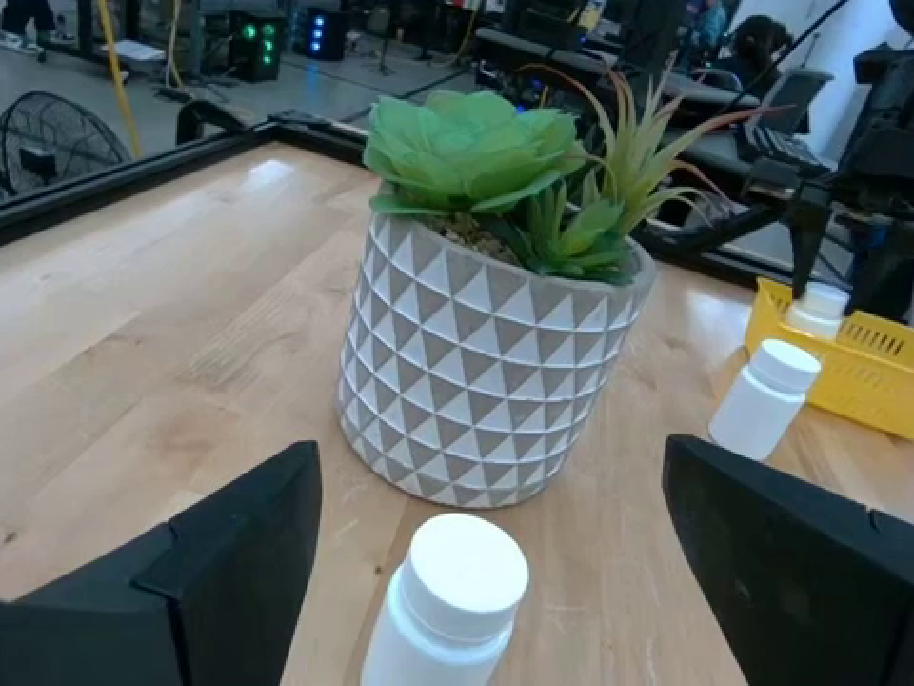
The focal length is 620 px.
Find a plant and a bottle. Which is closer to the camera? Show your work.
Plant: at (467, 153), depth ≈ 23.9 cm
Bottle: at (457, 584), depth ≈ 17.4 cm
Depths: 17.4 < 23.9
Closer to the camera: bottle
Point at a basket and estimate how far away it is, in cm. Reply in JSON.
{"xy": [894, 382], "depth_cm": 45.1}
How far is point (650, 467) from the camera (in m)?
0.35
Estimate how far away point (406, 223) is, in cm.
24.6
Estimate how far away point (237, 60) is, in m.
3.82
